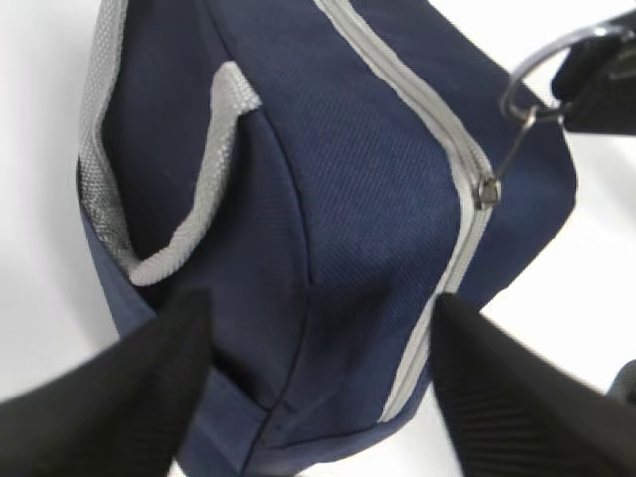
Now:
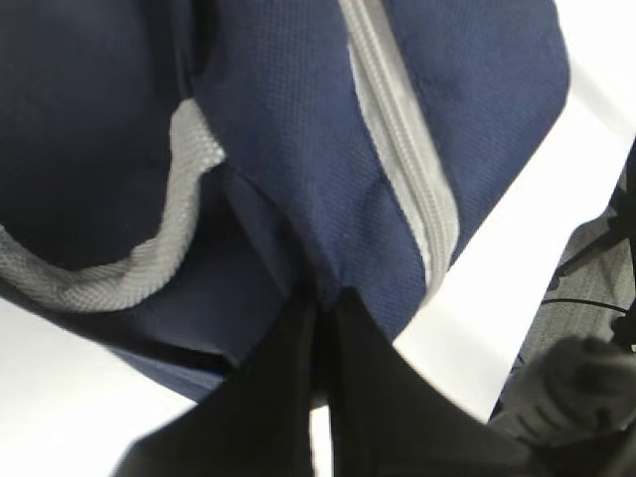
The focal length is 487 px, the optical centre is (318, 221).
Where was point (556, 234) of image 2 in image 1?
[597, 365]
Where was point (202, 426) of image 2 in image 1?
on the gripper
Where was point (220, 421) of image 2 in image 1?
on the gripper
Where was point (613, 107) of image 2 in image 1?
out of view
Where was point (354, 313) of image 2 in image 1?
on the gripper
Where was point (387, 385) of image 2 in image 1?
on the gripper
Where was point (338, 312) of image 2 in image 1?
on the gripper
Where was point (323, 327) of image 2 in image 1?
on the gripper
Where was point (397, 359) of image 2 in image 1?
on the gripper
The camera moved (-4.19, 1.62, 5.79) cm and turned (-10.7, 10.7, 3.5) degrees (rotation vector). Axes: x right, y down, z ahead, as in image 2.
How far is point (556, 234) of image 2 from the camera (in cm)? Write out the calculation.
Same point in image 1: (597, 365)
Lens distortion: small
Without the rotation = (597, 365) rotated by (10.7, -10.7, -3.5) degrees = (485, 250)
Parallax in x = 485 - 556 = -71 px
Pixels from centre = 485 - 318 = 167 px
Depth = (focal length * move right - pixels from centre * move ahead) / parallax = (487 * (-4.19) - 167 * 5.79) / (-71) = (-2040.53 - 966.93) / (-71) = -3007.46 / (-71) = 42.4 cm
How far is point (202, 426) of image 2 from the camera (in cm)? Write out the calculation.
Same point in image 1: it moves with the camera, so can't triangulate
Estimated depth ~ 6.2 cm
